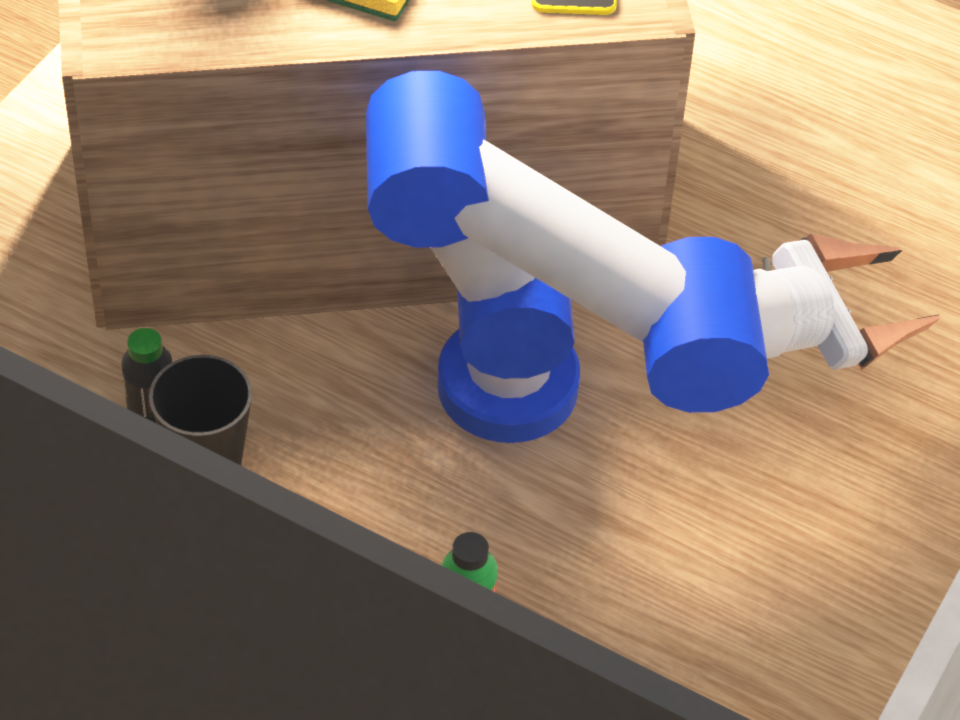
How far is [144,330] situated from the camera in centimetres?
214.9

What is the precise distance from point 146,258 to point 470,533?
16.55 inches

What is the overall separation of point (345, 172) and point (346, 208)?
0.047m

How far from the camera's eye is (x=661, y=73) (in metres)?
2.104

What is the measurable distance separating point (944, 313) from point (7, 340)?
88.4cm

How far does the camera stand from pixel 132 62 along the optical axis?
2.031 meters

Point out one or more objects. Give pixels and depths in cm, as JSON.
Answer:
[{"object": "bottle", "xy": [143, 369], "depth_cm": 214.6}]

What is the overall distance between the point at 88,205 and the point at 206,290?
0.514 ft

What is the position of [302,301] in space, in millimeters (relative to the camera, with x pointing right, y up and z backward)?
(-166, 55, -2278)

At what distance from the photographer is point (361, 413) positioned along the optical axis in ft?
7.286

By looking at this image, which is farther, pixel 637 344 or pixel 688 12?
pixel 637 344

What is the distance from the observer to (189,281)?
223.4cm

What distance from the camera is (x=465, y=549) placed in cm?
200.5

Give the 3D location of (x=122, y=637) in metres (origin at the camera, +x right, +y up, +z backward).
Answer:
(-0.269, -0.209, -1.831)

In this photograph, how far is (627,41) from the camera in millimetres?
2068

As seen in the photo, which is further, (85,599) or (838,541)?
(838,541)

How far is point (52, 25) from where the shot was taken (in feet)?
11.221

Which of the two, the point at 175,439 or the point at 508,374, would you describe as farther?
the point at 508,374
